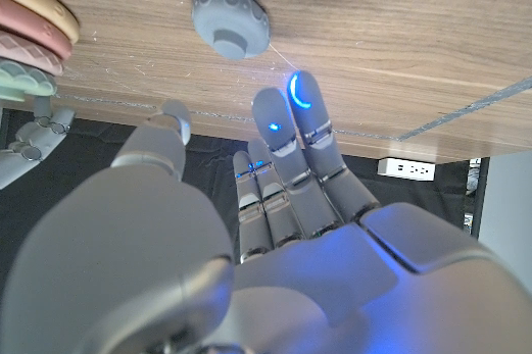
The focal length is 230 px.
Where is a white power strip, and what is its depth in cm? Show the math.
Pixel: (394, 167)
Edge pixels: (378, 165), (434, 173)
Size in the image = √((434 - 378)² + (173 - 165)²) = 57 px
Actual size ≈ 15.6 cm
Distance = focal length × actual size / size in the image = 230 × 15.6 / 57 = 62.9 cm
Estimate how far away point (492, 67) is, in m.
0.195
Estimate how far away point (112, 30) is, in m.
0.222
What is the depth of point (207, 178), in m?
0.745
